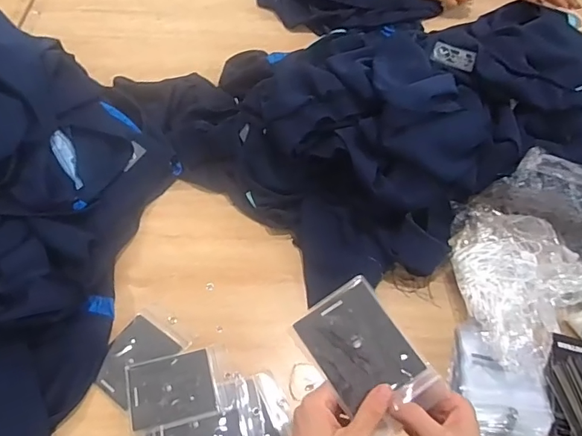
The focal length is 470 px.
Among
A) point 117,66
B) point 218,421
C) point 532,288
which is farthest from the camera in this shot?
point 117,66

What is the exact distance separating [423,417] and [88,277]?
44.0 cm

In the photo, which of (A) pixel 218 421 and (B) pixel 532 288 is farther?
(B) pixel 532 288

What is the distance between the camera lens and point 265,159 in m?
0.716

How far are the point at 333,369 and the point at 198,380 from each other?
220 mm

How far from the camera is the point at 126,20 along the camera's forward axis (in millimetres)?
1009

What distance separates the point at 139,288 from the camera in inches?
25.10

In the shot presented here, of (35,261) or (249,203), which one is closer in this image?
(35,261)

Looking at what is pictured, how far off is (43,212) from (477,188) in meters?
0.575

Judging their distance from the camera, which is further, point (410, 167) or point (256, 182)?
point (256, 182)

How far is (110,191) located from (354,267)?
1.208 feet

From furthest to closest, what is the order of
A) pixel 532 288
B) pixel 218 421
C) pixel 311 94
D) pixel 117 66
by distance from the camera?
pixel 117 66
pixel 311 94
pixel 532 288
pixel 218 421

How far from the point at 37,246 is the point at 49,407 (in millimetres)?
198

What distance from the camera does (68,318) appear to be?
58.3cm

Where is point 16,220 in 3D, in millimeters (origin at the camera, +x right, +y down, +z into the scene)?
(-353, 4, 585)

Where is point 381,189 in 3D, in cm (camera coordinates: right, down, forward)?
(11.9, -3.6, 62.6)

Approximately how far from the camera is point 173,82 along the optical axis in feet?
2.702

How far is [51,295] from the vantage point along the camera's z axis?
546mm

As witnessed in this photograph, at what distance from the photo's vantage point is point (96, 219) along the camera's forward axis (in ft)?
2.083

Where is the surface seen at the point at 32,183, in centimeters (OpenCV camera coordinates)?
(-33.3, -4.3, 59.0)

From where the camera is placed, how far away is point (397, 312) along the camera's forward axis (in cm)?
64.9

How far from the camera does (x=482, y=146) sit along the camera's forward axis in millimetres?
658

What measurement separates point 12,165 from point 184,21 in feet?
1.778
